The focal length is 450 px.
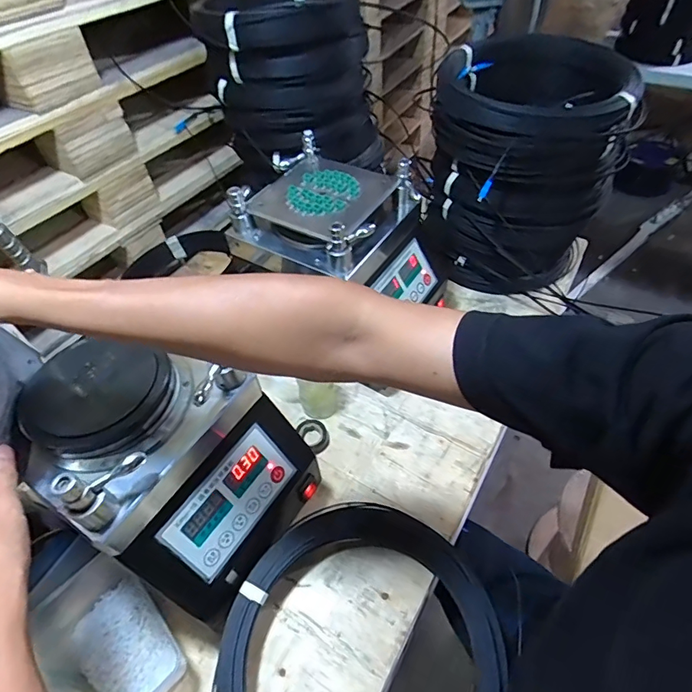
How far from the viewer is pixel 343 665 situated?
517 millimetres

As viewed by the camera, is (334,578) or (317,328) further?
(334,578)

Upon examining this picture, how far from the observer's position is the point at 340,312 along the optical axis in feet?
1.01

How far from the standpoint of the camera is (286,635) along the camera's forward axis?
538mm

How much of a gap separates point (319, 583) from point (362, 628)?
73mm

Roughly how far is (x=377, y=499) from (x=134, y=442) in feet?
1.12

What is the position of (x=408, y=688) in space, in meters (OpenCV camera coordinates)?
(0.165, 0.907, 1.179)

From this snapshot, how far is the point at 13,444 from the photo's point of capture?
439 mm

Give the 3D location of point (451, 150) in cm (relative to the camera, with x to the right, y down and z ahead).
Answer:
(17.8, -32.8, 74.6)

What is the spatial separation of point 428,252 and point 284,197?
14.63 inches

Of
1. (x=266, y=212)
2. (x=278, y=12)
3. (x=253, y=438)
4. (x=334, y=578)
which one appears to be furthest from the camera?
(x=278, y=12)

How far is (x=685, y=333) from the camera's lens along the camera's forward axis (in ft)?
0.74

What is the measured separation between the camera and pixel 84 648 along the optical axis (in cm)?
52.8

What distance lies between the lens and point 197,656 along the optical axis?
530 millimetres

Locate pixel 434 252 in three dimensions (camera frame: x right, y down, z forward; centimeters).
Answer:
(18.0, -19.0, 90.4)

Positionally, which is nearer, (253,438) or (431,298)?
(253,438)

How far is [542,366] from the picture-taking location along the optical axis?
0.811ft

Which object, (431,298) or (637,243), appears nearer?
(431,298)

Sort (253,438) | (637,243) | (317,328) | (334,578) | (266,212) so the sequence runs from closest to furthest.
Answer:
1. (317,328)
2. (253,438)
3. (334,578)
4. (266,212)
5. (637,243)

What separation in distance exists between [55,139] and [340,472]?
2.508 ft

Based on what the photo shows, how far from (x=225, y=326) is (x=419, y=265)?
482mm

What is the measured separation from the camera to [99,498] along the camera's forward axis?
383 millimetres

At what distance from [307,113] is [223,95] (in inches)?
6.43
